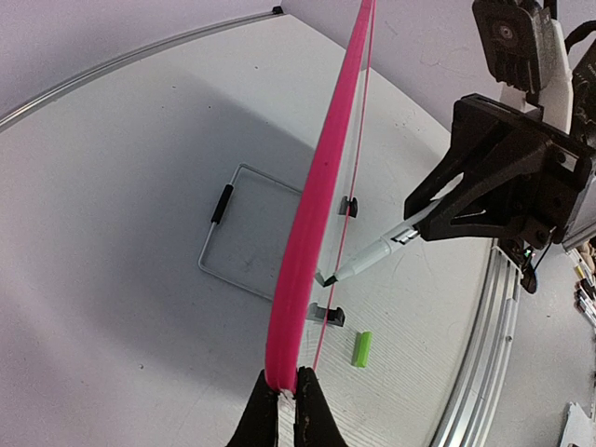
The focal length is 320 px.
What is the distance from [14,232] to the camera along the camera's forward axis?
26.4cm

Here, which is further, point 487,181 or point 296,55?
point 296,55

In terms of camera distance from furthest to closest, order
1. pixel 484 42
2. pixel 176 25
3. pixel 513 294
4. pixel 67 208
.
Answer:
1. pixel 176 25
2. pixel 513 294
3. pixel 67 208
4. pixel 484 42

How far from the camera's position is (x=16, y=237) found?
262mm

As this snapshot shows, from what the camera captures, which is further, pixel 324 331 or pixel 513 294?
pixel 513 294

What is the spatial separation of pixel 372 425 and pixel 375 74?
0.722 metres

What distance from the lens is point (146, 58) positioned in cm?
47.2

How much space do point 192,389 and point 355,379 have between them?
7.00 inches

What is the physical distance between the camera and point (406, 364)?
350 millimetres

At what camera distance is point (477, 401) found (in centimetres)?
34.0

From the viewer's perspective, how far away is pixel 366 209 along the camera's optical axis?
456 millimetres

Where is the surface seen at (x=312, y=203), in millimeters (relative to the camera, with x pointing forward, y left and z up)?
(66, -5, 3)

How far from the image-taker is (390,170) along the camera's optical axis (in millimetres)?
523

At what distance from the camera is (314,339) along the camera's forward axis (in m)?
0.331

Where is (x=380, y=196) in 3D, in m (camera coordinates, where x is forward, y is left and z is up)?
(0.481, -0.141, 0.033)

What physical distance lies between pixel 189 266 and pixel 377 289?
235mm

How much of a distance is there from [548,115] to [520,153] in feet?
0.146

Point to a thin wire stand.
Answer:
(228, 233)
